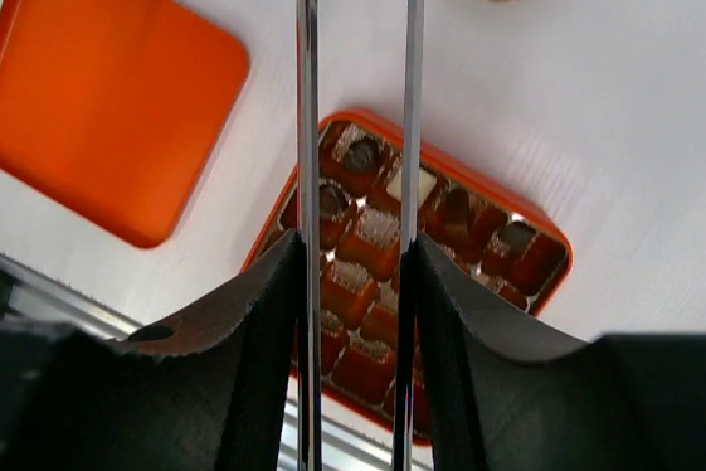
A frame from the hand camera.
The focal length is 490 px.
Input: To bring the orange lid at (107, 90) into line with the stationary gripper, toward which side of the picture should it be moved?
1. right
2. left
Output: 1
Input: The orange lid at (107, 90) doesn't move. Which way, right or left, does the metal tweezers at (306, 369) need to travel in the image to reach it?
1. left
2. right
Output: 1
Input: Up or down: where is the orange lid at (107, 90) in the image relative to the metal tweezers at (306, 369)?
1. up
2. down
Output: 1
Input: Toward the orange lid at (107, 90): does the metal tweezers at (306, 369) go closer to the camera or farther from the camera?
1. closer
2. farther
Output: 2
